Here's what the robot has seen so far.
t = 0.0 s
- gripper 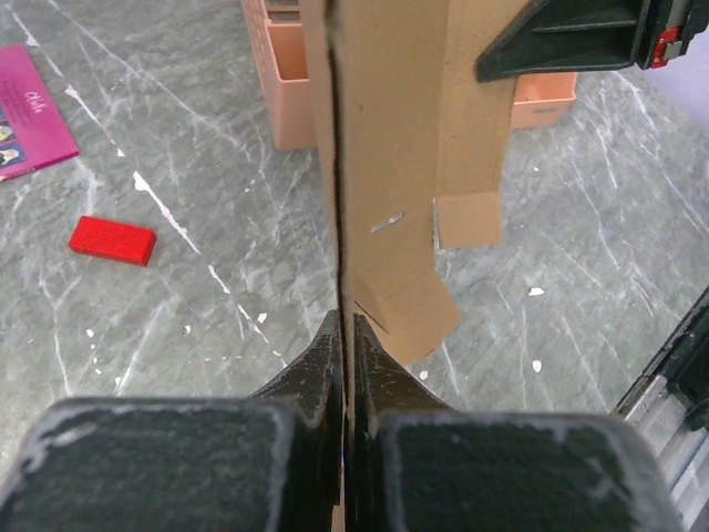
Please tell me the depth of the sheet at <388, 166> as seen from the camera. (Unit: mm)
261
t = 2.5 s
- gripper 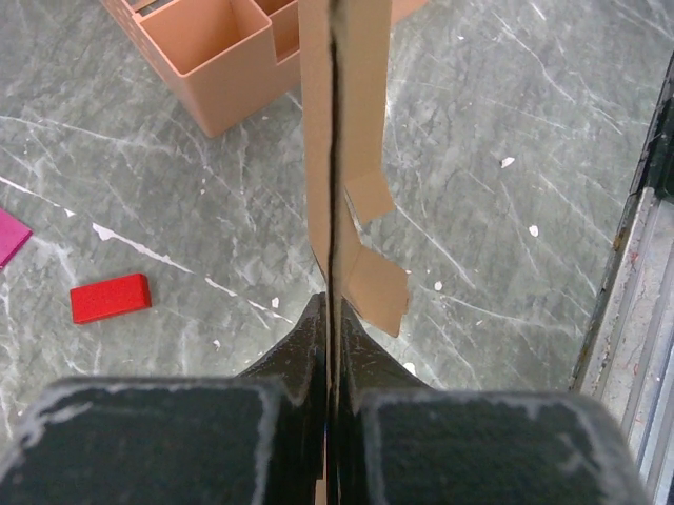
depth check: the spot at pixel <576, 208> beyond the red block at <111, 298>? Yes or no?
yes
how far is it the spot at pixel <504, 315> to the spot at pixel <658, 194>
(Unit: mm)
201
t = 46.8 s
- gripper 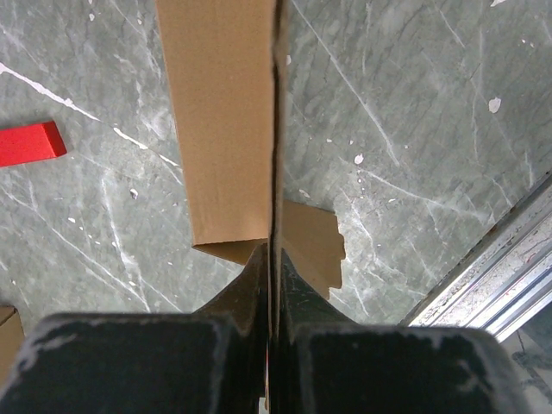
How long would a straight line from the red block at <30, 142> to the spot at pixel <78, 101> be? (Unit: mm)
51
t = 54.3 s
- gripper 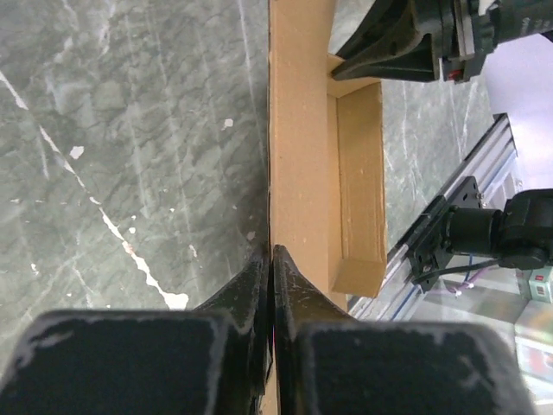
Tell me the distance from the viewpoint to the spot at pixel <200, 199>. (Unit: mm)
260
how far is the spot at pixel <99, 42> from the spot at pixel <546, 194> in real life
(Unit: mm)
453
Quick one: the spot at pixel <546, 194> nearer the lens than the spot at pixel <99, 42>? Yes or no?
no
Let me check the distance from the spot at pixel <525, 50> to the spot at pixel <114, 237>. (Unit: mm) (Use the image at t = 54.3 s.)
662
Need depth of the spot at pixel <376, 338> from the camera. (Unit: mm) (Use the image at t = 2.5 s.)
348
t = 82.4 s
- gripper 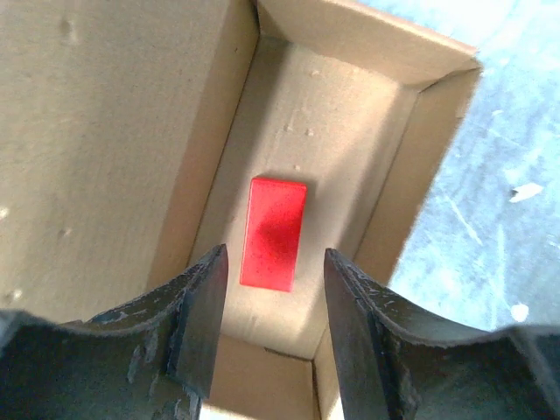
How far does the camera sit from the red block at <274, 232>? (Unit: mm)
176
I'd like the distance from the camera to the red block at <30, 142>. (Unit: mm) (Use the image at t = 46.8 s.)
270
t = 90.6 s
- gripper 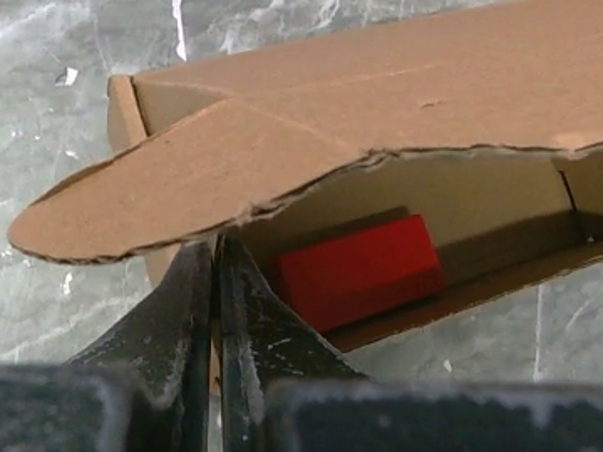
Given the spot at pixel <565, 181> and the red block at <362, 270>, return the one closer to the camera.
red block at <362, 270>
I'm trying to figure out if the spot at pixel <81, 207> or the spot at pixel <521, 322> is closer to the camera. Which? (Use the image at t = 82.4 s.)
spot at pixel <81, 207>
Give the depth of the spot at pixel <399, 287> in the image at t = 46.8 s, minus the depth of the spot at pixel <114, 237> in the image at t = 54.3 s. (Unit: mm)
96
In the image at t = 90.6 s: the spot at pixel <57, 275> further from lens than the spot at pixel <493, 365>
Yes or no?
no
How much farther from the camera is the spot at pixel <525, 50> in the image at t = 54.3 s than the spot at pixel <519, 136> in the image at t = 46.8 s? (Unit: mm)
282
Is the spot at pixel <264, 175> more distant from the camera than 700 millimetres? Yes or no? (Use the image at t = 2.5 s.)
no
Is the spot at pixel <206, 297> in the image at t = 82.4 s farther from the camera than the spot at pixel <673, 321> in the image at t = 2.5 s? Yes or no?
no
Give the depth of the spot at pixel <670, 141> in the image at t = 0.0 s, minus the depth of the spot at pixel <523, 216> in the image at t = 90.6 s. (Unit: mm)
256
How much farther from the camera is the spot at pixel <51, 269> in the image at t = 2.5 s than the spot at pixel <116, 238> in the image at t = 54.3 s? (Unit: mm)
124
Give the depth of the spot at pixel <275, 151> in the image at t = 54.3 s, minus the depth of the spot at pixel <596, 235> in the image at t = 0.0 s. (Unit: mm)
-280
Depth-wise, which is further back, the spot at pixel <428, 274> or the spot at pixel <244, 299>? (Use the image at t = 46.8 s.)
spot at pixel <428, 274>
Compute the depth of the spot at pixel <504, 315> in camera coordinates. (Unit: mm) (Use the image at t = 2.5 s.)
358
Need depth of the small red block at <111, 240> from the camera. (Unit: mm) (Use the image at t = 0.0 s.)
343
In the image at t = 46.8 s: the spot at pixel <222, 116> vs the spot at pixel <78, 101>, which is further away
spot at pixel <78, 101>
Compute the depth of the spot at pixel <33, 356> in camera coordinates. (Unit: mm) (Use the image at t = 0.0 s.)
314
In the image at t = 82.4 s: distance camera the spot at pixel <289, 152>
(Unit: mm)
185
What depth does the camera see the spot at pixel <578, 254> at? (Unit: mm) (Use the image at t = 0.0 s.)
439
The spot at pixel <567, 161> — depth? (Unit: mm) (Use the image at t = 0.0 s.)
486
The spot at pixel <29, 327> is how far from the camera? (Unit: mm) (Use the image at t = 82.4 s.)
37
